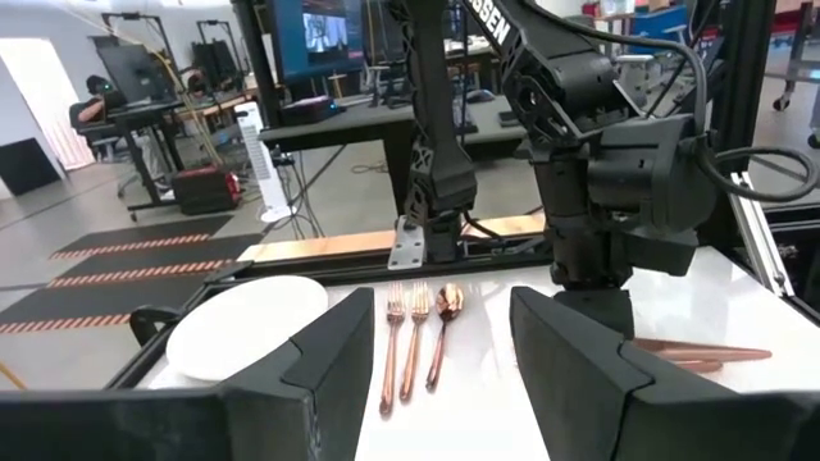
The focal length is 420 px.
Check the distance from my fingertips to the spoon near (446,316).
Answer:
My estimate: 39.9 cm.
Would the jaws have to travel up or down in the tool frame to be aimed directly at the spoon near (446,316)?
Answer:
Move the gripper down.
